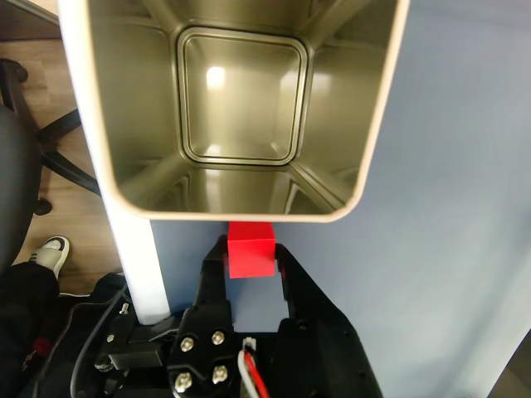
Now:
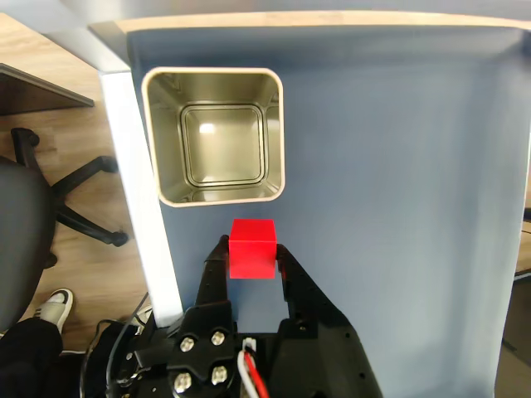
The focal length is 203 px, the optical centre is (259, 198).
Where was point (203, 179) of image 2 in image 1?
[206, 151]
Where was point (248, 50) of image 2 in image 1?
out of view
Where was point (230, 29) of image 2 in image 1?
out of view
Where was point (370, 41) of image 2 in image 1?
out of view
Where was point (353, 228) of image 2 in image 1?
[391, 234]
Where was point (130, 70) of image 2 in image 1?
out of view
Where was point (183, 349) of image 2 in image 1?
on the gripper
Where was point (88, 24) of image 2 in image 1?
out of view
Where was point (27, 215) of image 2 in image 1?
[7, 161]
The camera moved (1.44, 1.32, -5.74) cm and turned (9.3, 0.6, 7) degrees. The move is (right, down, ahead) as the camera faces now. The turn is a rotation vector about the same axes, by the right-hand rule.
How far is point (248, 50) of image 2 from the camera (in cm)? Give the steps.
In image 1: out of view, so can't triangulate
Depth by eye ≈ 19.3 cm
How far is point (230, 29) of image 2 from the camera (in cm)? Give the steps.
In image 1: out of view, so can't triangulate
Depth by eye ≈ 18.8 cm
